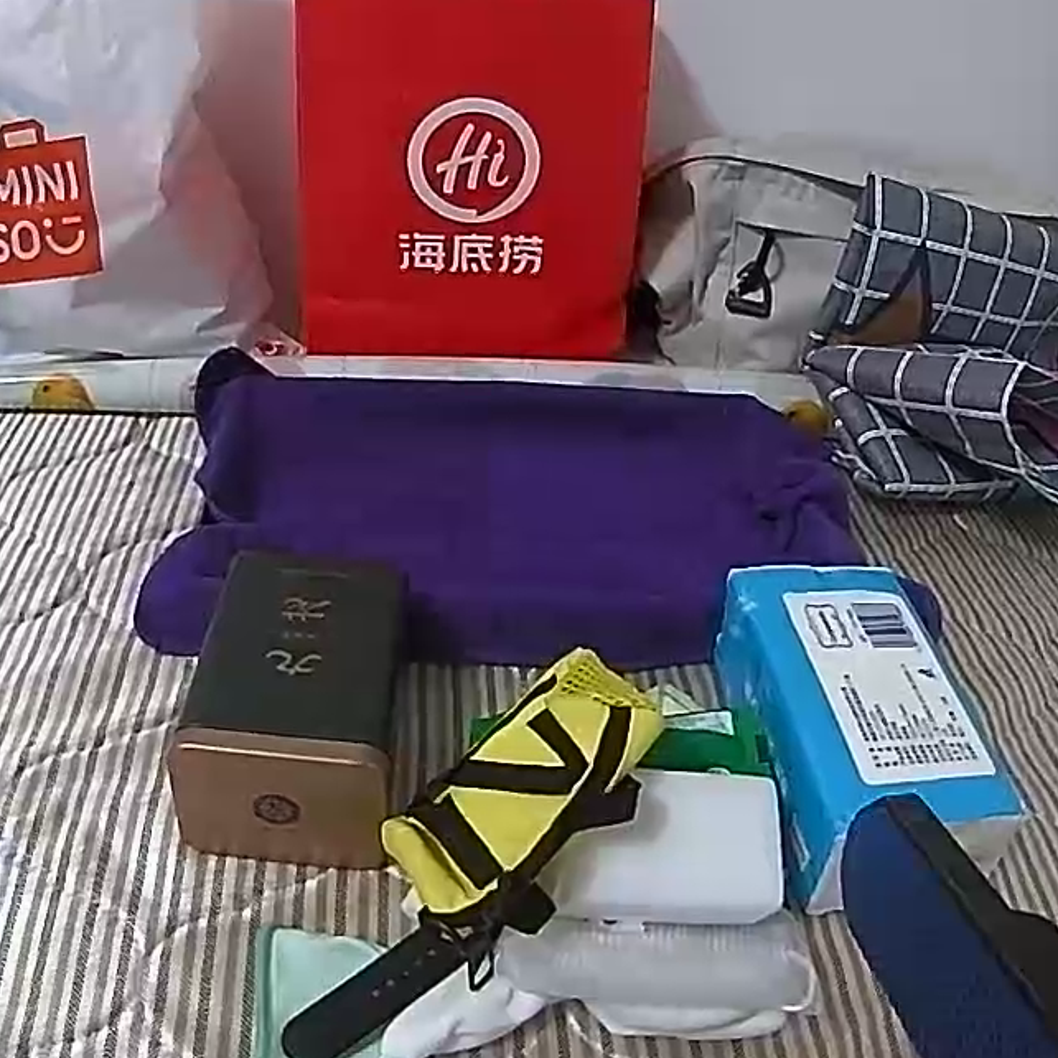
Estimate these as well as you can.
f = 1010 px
### Would making a life-size cutout of the white pack at (696, 851) as large as the white plastic bag at (58, 142) really is require scaling it up?
yes

### As a diptych made by cutting this image in two, which panel shows the white pack at (696, 851), right or left?
right

